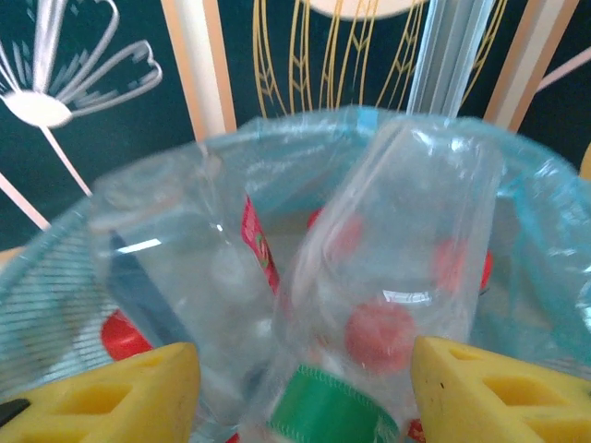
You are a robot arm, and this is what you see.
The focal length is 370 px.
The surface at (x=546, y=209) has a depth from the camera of 0.166 m.
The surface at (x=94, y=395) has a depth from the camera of 0.071 m.
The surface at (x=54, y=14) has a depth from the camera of 0.256 m.
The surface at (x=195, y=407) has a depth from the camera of 0.092 m.
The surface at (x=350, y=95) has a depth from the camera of 0.396 m.
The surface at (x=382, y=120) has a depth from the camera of 0.198 m.
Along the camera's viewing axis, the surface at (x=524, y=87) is 0.333 m out.
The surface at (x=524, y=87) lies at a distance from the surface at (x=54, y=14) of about 0.391 m.
